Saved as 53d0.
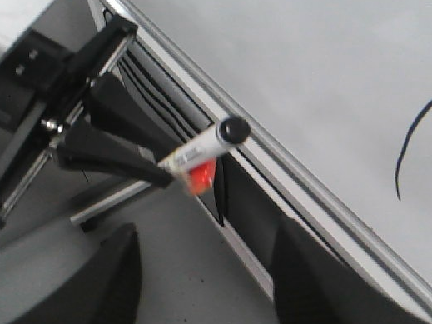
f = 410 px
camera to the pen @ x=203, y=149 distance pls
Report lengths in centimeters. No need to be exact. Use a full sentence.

The pen @ x=203, y=149 lies at roughly 21 cm from the camera.

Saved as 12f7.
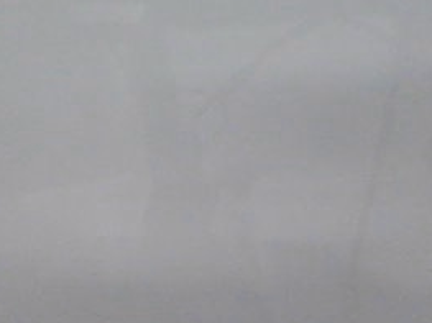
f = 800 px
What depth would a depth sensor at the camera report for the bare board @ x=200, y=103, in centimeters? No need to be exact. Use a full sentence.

The z-distance from the camera to the bare board @ x=200, y=103 is 27 cm.

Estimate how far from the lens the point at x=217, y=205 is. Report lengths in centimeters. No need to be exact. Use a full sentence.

The point at x=217, y=205 appears at a camera distance of 29 cm.

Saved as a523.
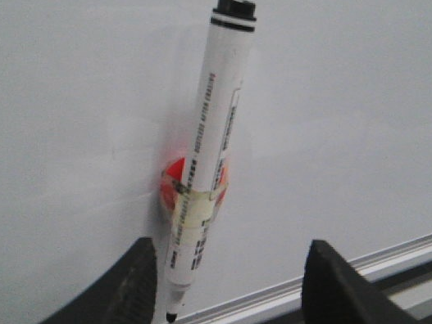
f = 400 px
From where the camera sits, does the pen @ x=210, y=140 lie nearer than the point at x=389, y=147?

yes

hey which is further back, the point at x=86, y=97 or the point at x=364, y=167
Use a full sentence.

Of the point at x=86, y=97 and the point at x=364, y=167, the more distant from the viewpoint is the point at x=364, y=167.

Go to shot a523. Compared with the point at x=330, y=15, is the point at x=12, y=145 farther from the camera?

no

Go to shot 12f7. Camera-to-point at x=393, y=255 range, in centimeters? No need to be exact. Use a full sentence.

The range from the camera to the point at x=393, y=255 is 29 cm.

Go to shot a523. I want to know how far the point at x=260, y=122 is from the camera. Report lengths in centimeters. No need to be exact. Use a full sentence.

The point at x=260, y=122 lies at roughly 18 cm from the camera.

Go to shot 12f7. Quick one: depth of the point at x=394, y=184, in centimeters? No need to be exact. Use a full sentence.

Measured from the camera, the point at x=394, y=184 is 27 cm away.

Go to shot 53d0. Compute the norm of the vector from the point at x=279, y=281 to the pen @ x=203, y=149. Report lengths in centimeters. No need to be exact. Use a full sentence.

The point at x=279, y=281 and the pen @ x=203, y=149 are 13 cm apart.

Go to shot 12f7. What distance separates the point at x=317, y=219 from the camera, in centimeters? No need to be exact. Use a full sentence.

The camera sees the point at x=317, y=219 at a depth of 29 cm.

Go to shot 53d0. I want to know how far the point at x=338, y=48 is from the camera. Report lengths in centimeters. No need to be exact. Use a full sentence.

From the look of it, the point at x=338, y=48 is 27 cm from the camera.

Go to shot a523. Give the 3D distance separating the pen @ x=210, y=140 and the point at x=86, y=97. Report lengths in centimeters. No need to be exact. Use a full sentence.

The real-world distance between the pen @ x=210, y=140 and the point at x=86, y=97 is approximately 5 cm.

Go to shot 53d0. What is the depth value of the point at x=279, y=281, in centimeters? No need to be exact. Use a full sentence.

The point at x=279, y=281 is at a depth of 10 cm.

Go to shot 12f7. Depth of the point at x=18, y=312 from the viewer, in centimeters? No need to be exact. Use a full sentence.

From the lens, the point at x=18, y=312 is about 36 cm away.

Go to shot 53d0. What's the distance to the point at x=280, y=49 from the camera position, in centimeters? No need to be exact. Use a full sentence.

From the lens, the point at x=280, y=49 is about 33 cm away.

